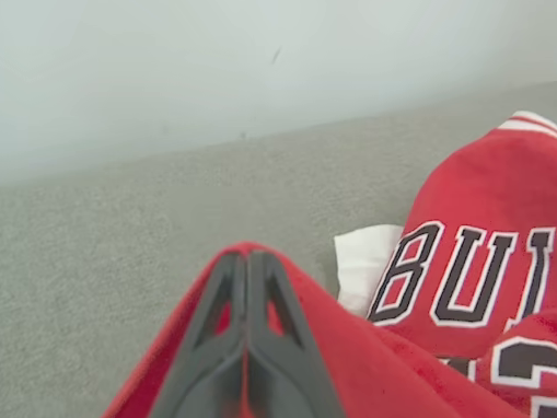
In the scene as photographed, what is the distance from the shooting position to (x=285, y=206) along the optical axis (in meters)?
0.346

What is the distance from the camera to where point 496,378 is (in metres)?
0.204

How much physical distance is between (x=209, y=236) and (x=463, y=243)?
13.8 centimetres

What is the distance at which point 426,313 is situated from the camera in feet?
0.790

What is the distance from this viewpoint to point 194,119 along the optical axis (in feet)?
1.792

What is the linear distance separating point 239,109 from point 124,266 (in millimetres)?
315

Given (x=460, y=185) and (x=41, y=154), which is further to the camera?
(x=41, y=154)

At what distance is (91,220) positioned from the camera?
12.51 inches

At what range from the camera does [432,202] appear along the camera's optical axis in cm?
28.4

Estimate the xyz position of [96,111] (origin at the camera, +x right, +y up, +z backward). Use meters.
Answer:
(-0.169, 0.092, -0.487)

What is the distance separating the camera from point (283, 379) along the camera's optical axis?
72 mm

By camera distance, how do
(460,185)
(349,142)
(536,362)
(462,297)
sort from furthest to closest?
1. (349,142)
2. (460,185)
3. (462,297)
4. (536,362)

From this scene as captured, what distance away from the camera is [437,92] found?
0.703 metres

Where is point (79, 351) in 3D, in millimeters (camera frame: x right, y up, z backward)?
(-92, -66, -239)

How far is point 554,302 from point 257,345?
19.1 cm

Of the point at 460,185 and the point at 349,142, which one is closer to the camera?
the point at 460,185

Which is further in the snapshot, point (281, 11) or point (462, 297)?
point (281, 11)

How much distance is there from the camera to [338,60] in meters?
0.596

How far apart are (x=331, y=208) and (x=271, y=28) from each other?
257 millimetres

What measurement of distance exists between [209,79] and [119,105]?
0.093 metres

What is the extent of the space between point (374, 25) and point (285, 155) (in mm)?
265

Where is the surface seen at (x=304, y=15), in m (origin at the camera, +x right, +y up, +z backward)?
(0.025, 0.194, -0.540)

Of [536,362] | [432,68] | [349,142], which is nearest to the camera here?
[536,362]
